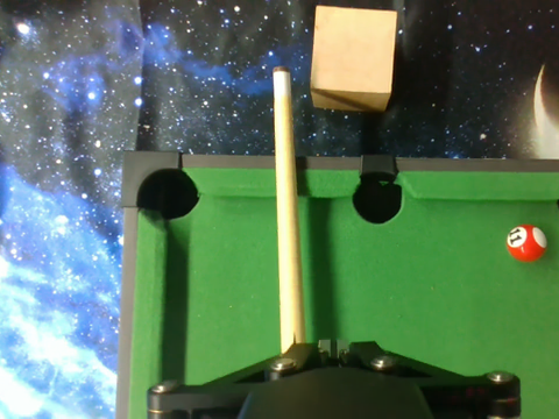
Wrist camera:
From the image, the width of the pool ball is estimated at 0.025 m.
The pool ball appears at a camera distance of 0.348 m.
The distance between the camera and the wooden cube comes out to 0.373 m.
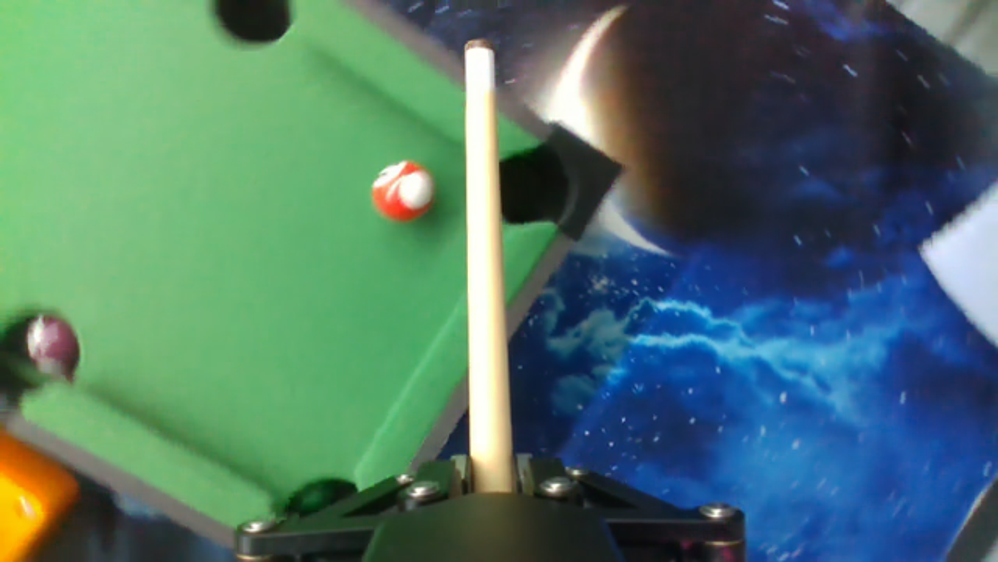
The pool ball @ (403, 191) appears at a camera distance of 0.293 m.
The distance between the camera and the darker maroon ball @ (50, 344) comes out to 0.309 m.
